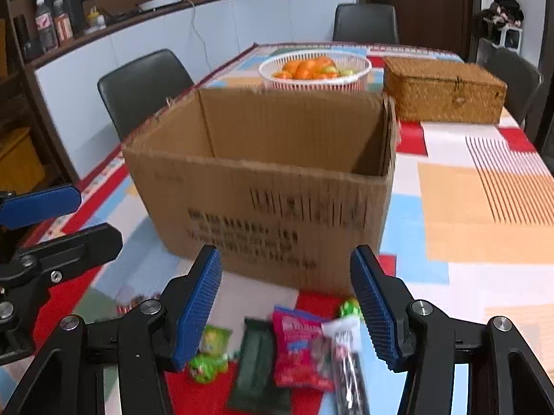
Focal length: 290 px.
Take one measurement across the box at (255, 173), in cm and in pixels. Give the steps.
Real size ≈ 19.9 cm
Edge pixels: (244, 275), (265, 90)
Apparent size = √((265 - 244)² + (275 - 90)²) = 186 px
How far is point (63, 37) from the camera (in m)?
0.791
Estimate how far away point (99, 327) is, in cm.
6.7
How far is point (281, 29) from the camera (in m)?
1.896
